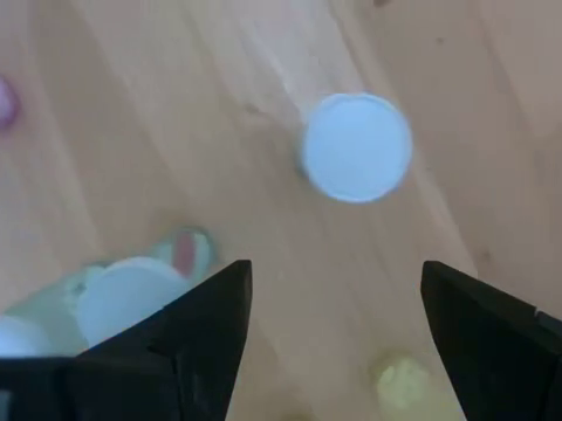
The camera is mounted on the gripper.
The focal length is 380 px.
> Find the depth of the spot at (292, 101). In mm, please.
150 millimetres, roughly.
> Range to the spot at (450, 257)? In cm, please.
Approximately 16.1 centimetres.
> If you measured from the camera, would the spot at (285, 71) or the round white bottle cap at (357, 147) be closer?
Going with the round white bottle cap at (357, 147).
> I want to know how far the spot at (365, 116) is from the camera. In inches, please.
About 3.4 inches from the camera.
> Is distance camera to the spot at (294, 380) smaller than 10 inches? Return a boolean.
True
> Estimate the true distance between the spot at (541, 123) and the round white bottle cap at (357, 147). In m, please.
Around 0.167 metres.
